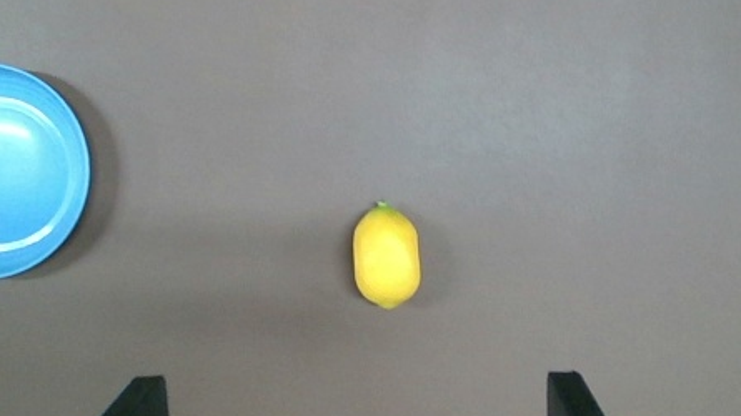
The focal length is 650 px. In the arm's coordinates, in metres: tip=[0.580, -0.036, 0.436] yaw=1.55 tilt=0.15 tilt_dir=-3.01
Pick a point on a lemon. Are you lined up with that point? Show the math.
Lemon: at (385, 235)
Spot straight below the gripper: (395, 230)
Gap right in the image: about -0.009 m
Gap up in the image: about -0.003 m
Image right, in the arm's axes = (cos(yaw), sin(yaw)) = (cos(1.55), sin(1.55)) = (0.021, 1.000)
Image up, in the arm's axes = (-sin(yaw), cos(yaw)) = (-1.000, 0.021)
Move = gap right * image right + gap up * image up = -0.009 * (0.021, 1.000) + (-0.003) * (-1.000, 0.021) = (0.003, -0.009) m
Goal = tip + move = (0.580, -0.036) + (0.003, -0.009) = (0.583, -0.045) m
Length of the move = sqrt(0.003^2 + (-0.009)^2) = 0.009 m
Lined up (within 0.02 m)? 0.009 < 0.02, so yes
